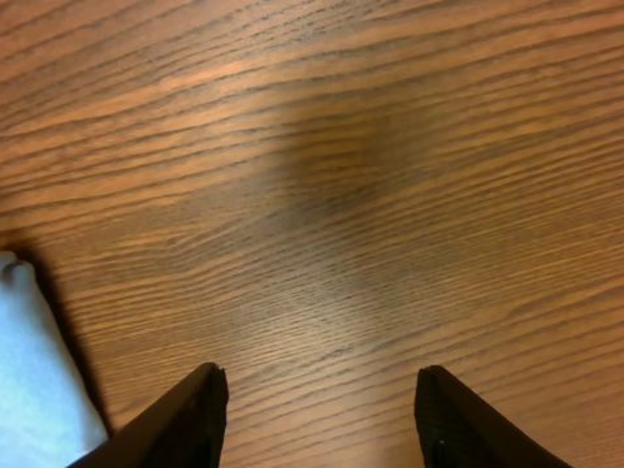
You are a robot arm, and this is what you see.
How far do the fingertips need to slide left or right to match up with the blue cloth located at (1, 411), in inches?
Close to 7.5 inches left.
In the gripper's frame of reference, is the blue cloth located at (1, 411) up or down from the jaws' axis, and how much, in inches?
You'd move 5.1 inches down.
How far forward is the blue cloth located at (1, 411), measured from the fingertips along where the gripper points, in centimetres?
Approximately 11.0 centimetres.
